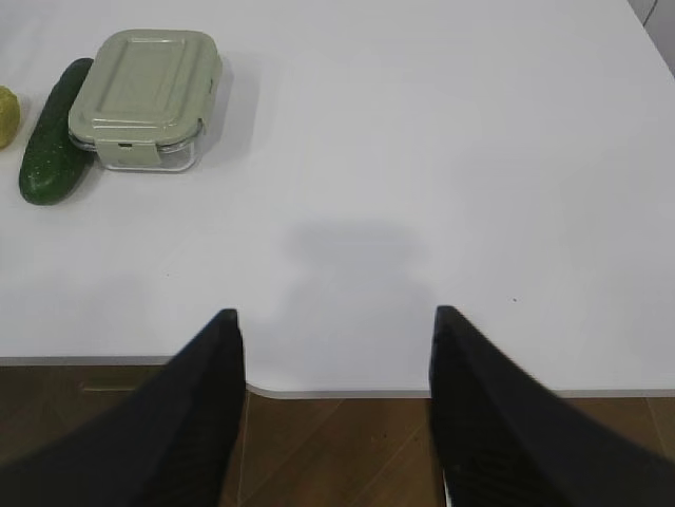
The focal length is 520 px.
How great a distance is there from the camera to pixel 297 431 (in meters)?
1.049

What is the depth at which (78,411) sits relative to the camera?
1.075 m

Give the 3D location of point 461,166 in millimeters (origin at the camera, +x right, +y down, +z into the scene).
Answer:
(107, -60, 457)

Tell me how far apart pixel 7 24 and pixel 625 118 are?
642 mm

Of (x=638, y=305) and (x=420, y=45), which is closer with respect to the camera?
(x=638, y=305)

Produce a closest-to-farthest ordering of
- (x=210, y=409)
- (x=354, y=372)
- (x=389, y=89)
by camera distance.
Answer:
(x=210, y=409), (x=354, y=372), (x=389, y=89)

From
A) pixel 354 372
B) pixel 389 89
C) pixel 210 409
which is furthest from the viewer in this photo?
pixel 389 89

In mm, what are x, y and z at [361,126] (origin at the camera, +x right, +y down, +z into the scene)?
(20, -101, 482)

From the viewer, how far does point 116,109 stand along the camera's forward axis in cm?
40.9

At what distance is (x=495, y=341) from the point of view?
1.193 feet

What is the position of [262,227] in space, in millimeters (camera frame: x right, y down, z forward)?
(-63, -5, 414)

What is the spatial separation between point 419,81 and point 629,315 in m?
0.286

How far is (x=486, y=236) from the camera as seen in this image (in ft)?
1.360

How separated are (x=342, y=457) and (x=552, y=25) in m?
0.838

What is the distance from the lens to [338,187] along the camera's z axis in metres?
0.440

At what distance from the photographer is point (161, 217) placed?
0.418 meters

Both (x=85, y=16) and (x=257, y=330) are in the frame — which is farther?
(x=85, y=16)

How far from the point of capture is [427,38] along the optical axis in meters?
0.562

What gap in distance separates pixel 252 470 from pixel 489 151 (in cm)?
81.6

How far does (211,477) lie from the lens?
0.095 m

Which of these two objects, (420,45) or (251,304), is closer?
(251,304)

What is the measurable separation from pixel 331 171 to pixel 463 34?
0.811ft

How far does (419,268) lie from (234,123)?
22.2 centimetres
